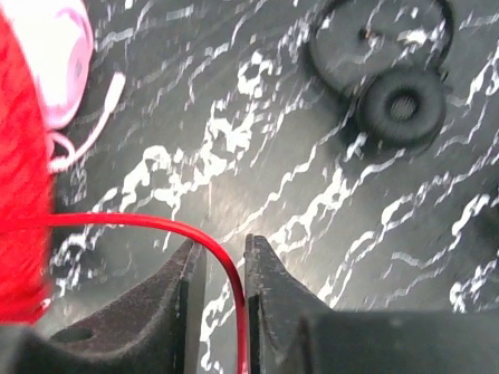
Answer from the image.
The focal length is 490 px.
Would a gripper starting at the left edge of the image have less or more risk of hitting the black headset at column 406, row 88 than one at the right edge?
less

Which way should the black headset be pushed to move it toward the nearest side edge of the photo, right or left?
right

